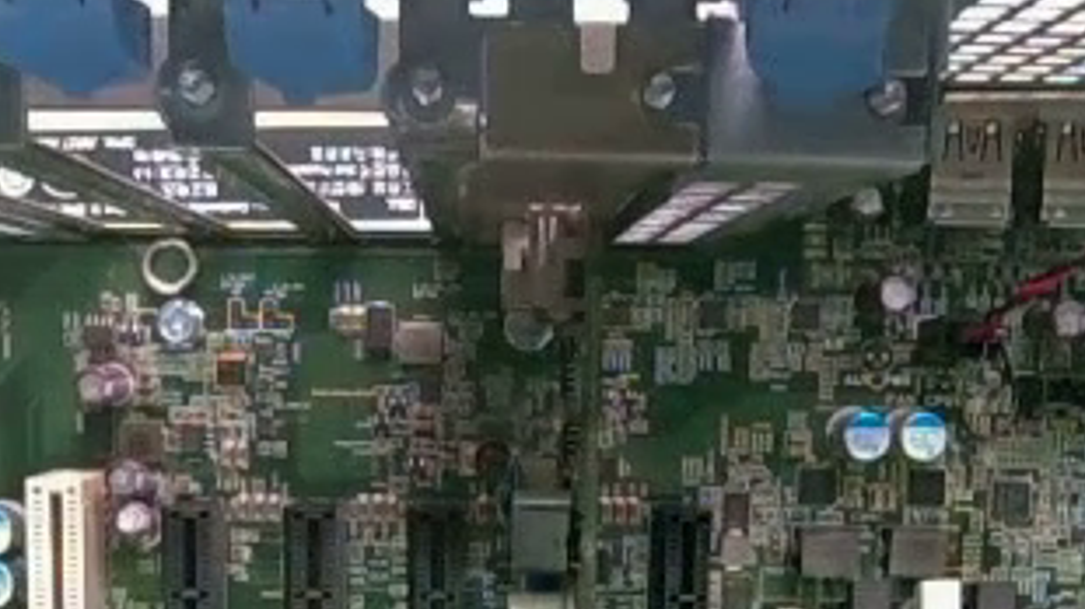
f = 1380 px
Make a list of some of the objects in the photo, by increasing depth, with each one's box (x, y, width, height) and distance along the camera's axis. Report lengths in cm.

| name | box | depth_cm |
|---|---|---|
| silver blue capacitor | [900, 410, 48, 52] | 22.7 |
| silver blue capacitor | [830, 406, 62, 56] | 22.7 |

